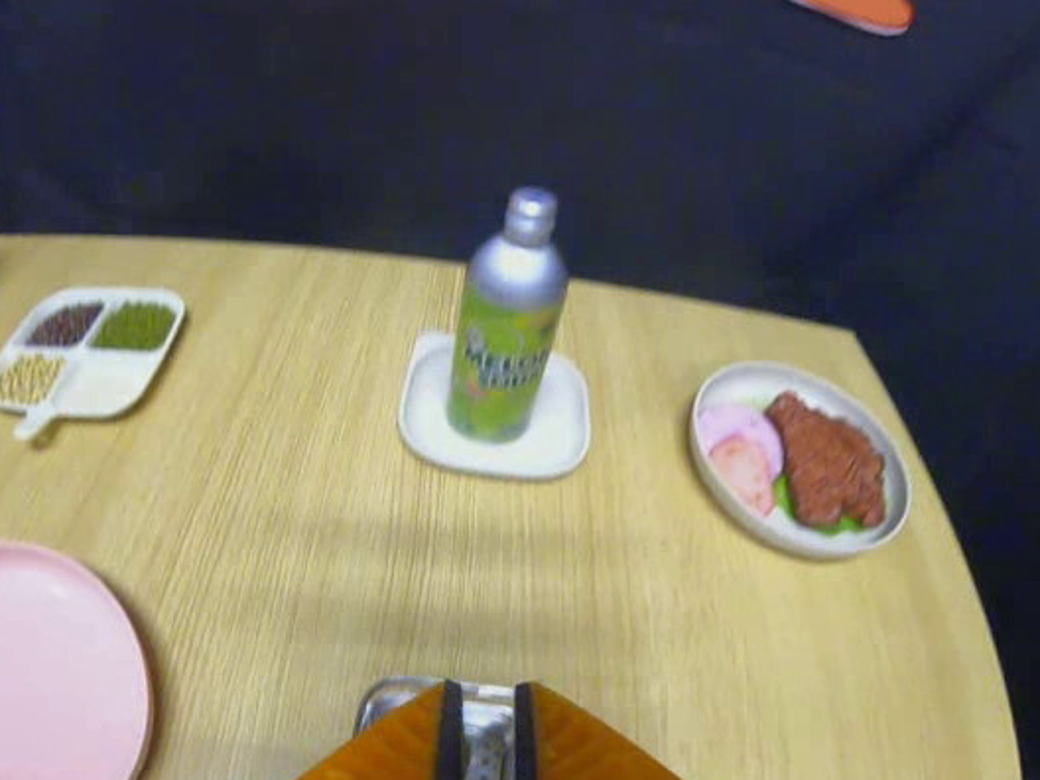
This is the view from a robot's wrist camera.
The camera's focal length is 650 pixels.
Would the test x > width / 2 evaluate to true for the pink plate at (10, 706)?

no

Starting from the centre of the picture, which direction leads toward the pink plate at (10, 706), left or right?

left

